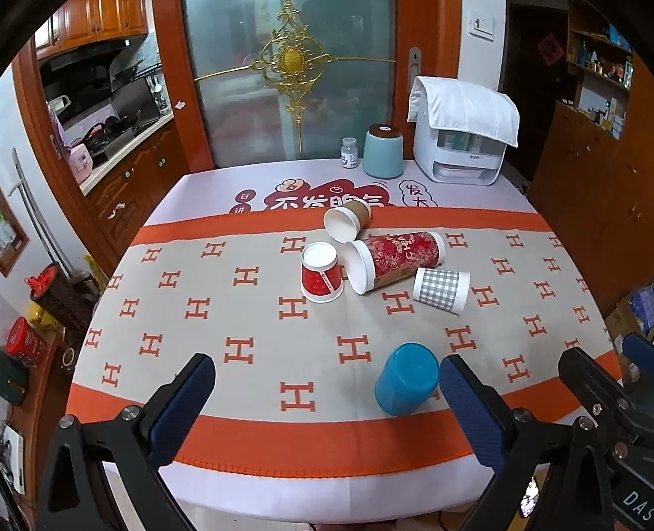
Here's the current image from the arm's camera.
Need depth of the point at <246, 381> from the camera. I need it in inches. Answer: 13.8 inches
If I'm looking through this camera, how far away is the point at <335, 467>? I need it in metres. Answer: 0.267 metres
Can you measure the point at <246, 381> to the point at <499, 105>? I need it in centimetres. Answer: 87.6 centimetres
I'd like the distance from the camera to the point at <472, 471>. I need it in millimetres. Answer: 240 millimetres
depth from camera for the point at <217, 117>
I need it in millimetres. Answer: 736 millimetres
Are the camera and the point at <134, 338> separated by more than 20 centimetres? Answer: Yes
